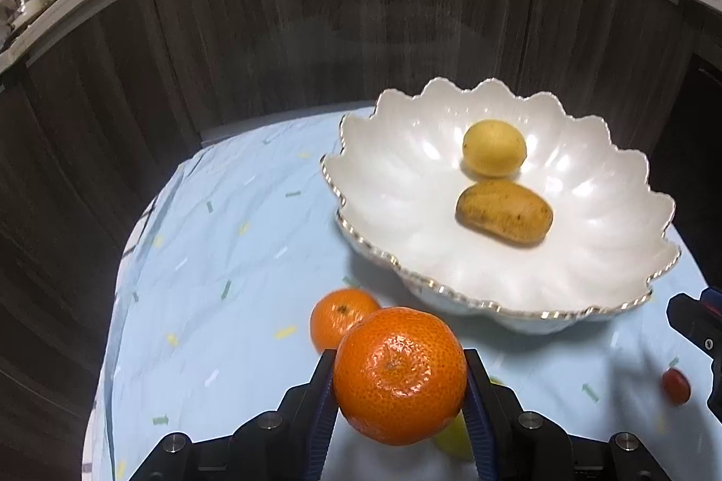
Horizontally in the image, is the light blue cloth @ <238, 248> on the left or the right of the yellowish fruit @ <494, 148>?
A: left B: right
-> A
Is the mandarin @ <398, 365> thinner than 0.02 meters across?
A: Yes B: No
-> B
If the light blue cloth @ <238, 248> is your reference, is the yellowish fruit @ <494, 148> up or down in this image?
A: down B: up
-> B
